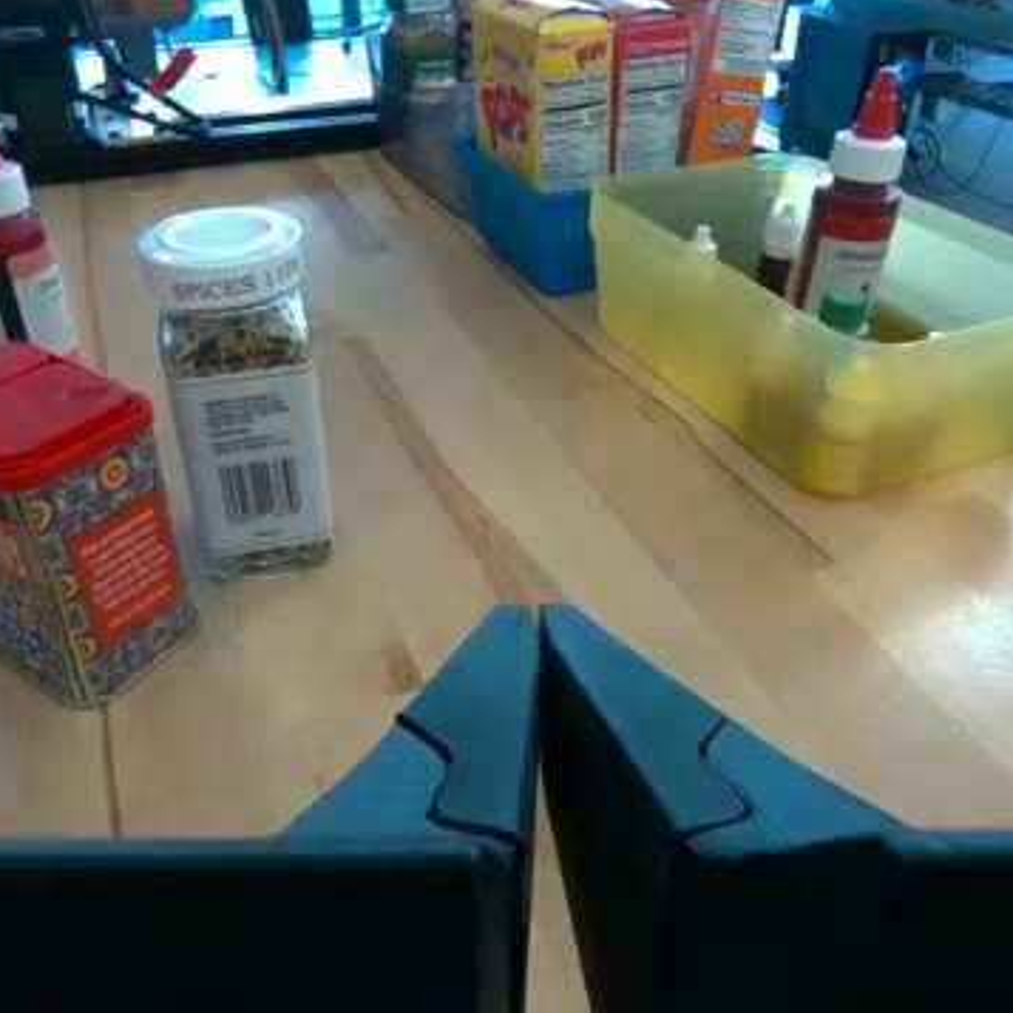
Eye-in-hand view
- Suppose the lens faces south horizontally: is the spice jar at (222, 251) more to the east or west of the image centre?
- East
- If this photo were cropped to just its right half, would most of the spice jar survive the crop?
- No
